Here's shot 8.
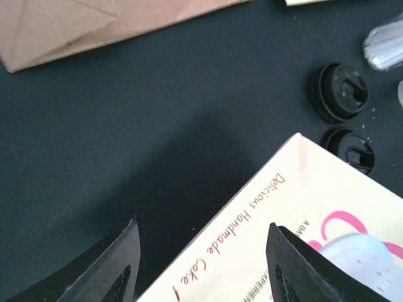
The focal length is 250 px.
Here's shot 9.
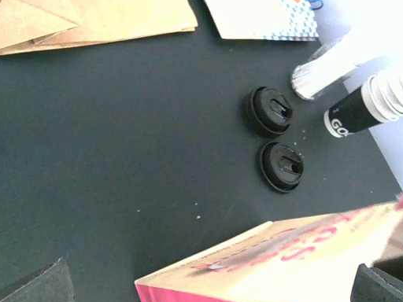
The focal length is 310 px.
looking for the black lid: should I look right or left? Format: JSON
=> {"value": "right"}
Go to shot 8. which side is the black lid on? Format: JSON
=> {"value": "right"}
